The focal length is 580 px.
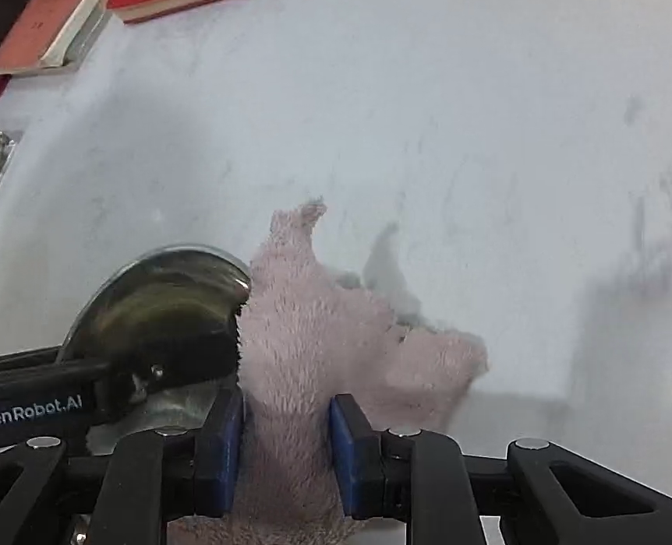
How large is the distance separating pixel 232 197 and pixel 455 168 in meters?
0.123

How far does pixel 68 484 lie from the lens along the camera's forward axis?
0.261 feet

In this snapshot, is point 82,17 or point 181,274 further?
point 82,17

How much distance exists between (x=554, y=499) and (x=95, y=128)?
0.431 meters

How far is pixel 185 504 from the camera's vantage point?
0.285 ft

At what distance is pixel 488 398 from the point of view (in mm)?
198

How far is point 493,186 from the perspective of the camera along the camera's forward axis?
227mm

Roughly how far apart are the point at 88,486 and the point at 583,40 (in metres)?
0.249

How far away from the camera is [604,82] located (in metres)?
0.215

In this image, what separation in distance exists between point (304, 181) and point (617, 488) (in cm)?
22.6

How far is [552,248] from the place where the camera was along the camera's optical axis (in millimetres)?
205

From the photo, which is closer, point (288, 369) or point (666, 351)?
point (288, 369)

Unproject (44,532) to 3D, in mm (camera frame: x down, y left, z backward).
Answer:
(36, 40, -67)

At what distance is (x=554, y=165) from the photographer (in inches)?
8.49

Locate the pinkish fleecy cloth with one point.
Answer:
(313,322)

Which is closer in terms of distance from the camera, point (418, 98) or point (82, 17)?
point (418, 98)

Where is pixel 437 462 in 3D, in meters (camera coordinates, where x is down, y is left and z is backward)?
(0.029, -0.016, -0.086)

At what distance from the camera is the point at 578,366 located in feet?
0.607
